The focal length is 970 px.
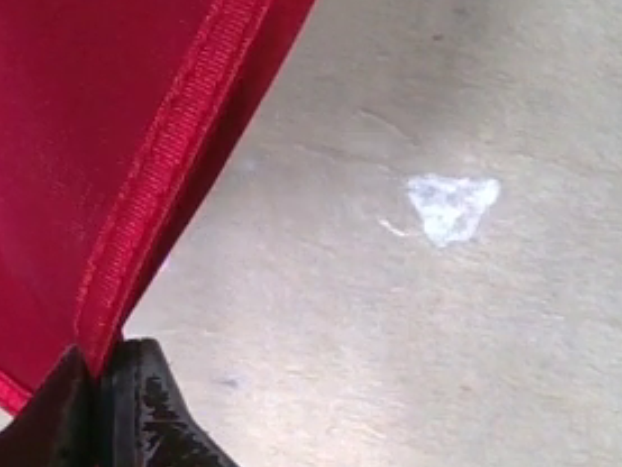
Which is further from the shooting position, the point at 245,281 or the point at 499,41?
the point at 245,281

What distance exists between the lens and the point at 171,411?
0.385 ft

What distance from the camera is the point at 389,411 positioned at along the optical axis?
22.2 cm

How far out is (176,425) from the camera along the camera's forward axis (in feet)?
0.37

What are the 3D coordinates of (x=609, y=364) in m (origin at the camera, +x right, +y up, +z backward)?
(0.060, -0.027, -0.210)

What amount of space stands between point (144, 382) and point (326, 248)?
8.4cm

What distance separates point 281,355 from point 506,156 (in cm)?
6.7

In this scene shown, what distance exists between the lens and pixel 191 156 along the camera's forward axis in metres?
0.15

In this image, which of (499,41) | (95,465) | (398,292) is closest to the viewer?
(95,465)

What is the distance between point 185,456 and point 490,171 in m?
0.11

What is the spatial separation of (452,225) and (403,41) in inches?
1.55

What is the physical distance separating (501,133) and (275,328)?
65mm

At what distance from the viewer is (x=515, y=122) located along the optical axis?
0.19m

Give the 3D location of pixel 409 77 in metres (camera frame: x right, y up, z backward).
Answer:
(0.018, 0.030, -0.189)

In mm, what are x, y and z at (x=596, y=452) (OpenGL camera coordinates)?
(60, -47, -219)

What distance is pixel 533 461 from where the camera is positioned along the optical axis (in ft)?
0.73

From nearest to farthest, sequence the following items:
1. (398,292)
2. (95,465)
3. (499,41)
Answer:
1. (95,465)
2. (499,41)
3. (398,292)

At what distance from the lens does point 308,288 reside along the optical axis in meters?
0.21

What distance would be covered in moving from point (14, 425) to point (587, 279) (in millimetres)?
129

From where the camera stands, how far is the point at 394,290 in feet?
0.69

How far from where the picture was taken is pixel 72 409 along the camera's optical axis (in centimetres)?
11.4

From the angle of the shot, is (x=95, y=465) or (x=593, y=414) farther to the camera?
(x=593, y=414)
